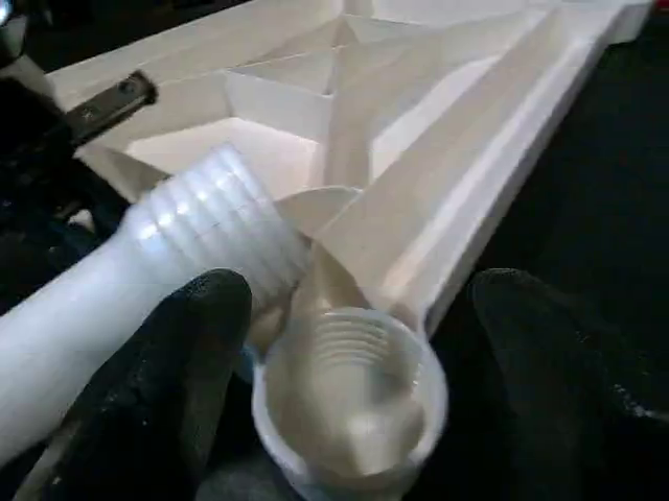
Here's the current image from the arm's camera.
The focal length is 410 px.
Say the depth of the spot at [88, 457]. The camera is 53mm from the spot at [88, 457].
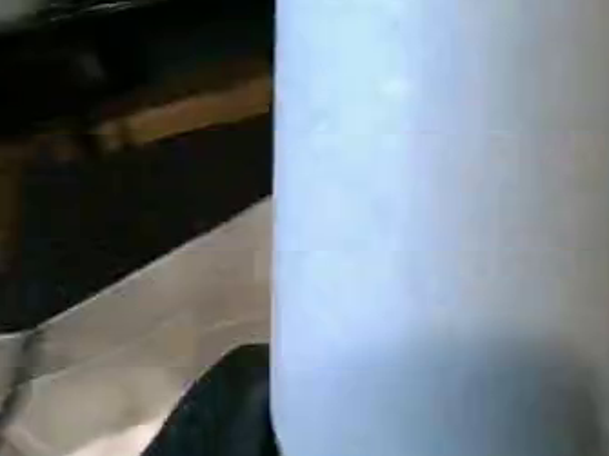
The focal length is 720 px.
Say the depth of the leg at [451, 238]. The camera is 66mm from the leg at [451, 238].
